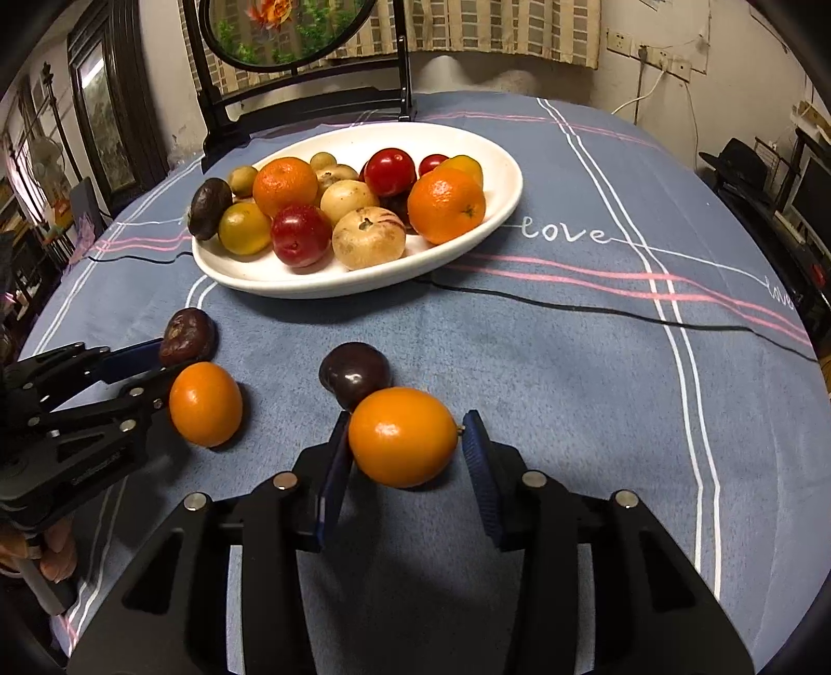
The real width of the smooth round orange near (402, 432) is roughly 35 mm.
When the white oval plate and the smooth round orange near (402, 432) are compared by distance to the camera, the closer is the smooth round orange.
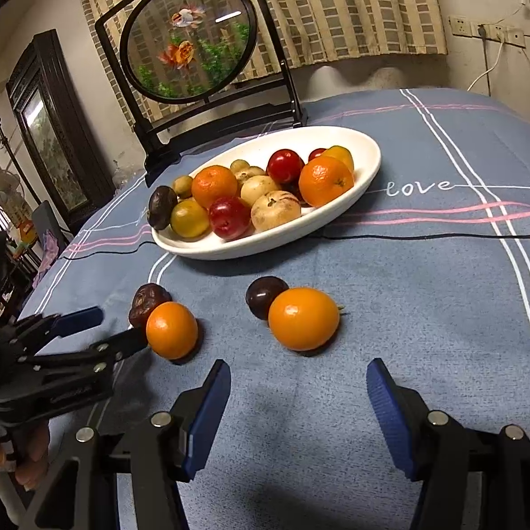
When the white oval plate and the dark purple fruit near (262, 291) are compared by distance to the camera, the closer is the dark purple fruit.
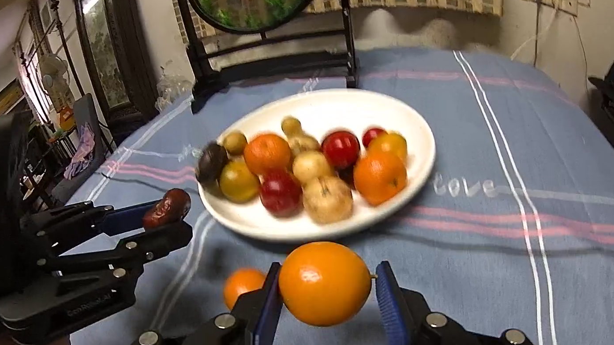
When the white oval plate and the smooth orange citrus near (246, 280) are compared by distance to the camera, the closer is the smooth orange citrus.
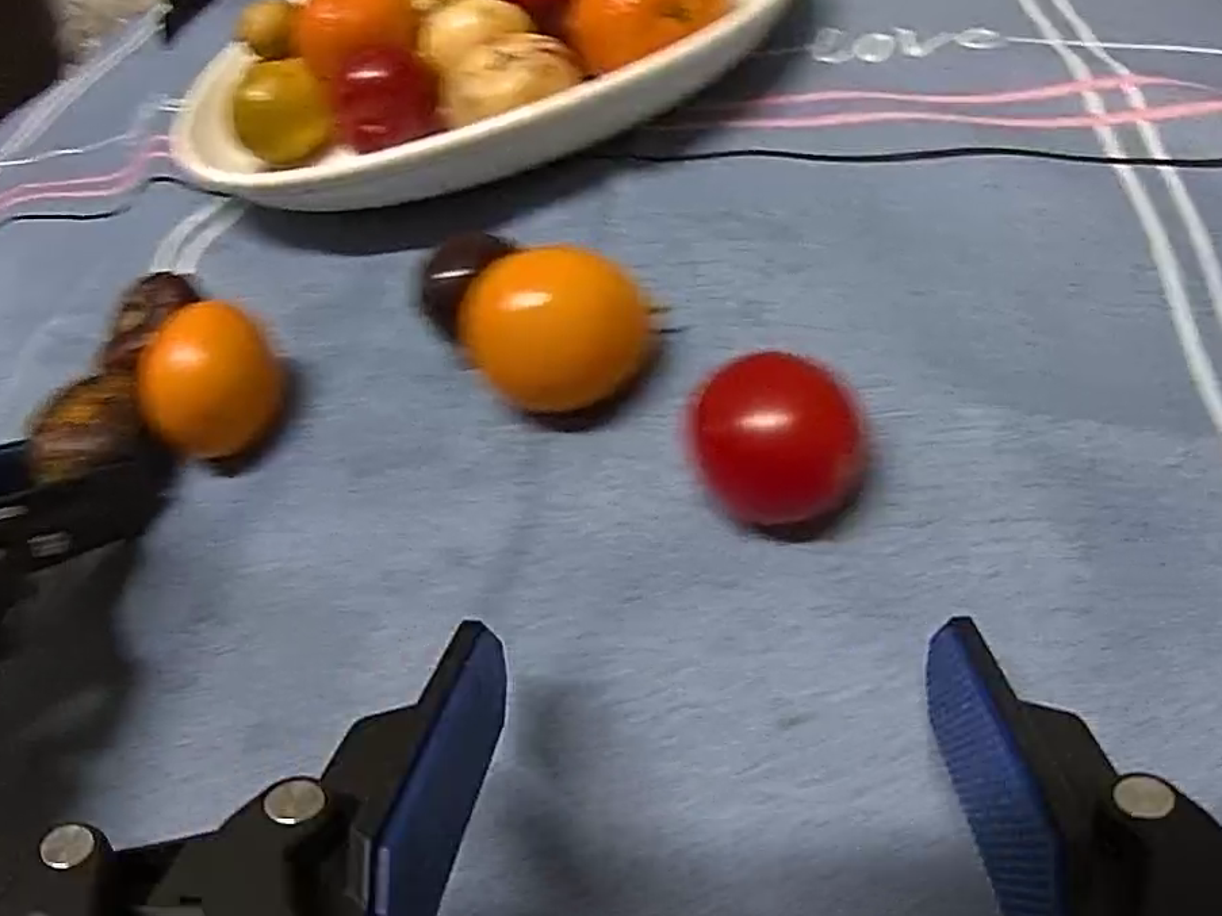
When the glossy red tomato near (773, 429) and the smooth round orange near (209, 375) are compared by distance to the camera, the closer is the glossy red tomato.
